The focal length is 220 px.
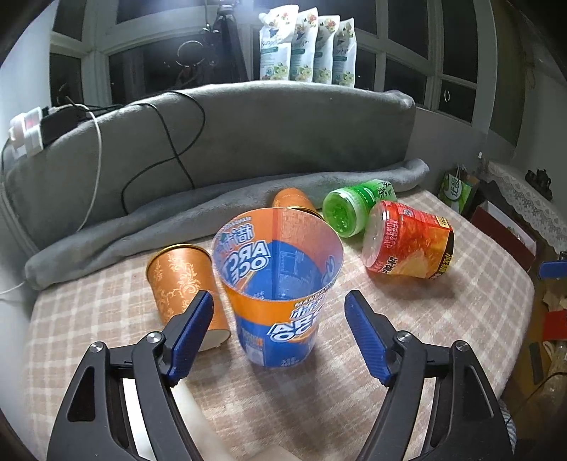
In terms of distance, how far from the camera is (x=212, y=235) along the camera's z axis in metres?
0.302

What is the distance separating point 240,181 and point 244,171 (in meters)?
0.016

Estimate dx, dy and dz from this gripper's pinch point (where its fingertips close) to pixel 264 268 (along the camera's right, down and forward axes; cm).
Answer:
(-1.0, -1.2, 2.1)

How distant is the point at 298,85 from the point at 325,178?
0.158 m

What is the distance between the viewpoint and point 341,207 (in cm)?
27.6

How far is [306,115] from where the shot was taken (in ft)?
0.999

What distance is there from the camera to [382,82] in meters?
1.065

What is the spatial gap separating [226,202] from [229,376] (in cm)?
21.7

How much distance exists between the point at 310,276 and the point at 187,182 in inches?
9.47

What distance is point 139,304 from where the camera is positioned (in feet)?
0.679

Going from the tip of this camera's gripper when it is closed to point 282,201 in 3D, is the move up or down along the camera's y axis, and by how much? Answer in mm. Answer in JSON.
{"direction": "up", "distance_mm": 76}

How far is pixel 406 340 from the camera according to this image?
0.068 metres

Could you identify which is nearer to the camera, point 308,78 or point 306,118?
point 306,118

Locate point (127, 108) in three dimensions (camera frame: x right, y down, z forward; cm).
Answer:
(-20.0, -16.8, 19.7)

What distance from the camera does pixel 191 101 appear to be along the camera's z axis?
0.228 metres

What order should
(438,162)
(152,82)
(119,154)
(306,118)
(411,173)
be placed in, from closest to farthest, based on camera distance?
(119,154) < (306,118) < (411,173) < (438,162) < (152,82)

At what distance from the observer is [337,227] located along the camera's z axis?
298mm

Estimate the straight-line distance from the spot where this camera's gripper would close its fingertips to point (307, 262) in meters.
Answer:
0.027

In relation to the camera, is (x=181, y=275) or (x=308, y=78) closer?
(x=181, y=275)

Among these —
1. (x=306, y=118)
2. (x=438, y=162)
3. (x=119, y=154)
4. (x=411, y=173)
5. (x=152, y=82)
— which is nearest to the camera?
(x=119, y=154)

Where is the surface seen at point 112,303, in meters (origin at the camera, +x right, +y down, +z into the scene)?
(-0.207, 0.082, 0.202)

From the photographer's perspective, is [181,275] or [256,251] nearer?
[256,251]

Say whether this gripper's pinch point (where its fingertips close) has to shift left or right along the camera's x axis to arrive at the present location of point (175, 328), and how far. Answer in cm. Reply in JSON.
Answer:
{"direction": "left", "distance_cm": 4.4}

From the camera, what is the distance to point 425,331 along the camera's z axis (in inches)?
7.12

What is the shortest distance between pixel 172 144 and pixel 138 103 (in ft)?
0.272

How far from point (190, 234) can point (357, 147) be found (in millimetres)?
336

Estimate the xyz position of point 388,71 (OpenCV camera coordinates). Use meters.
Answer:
(0.737, -1.121, 1.031)
